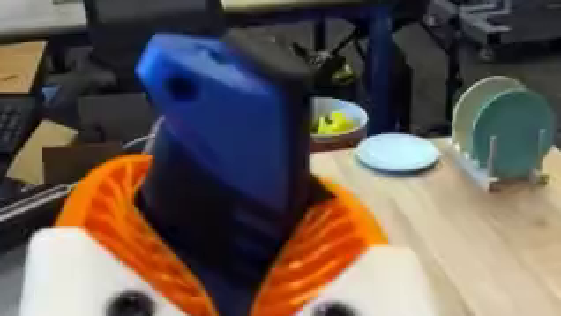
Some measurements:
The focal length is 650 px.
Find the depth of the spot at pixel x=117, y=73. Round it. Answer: 196 centimeters
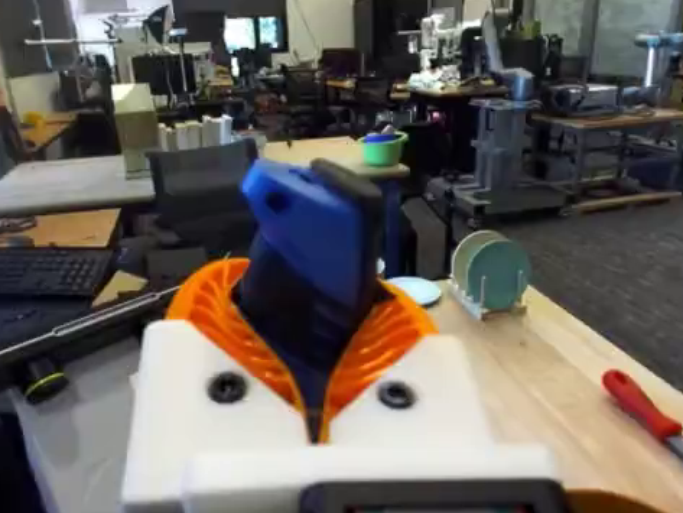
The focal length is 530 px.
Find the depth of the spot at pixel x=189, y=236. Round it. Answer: 199 centimeters
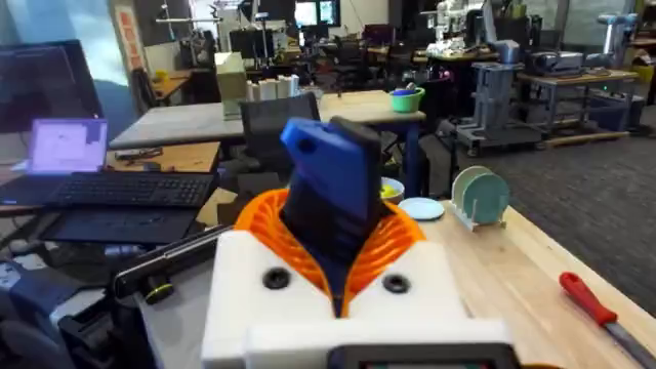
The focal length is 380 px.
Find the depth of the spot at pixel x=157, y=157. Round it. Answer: 185 centimeters
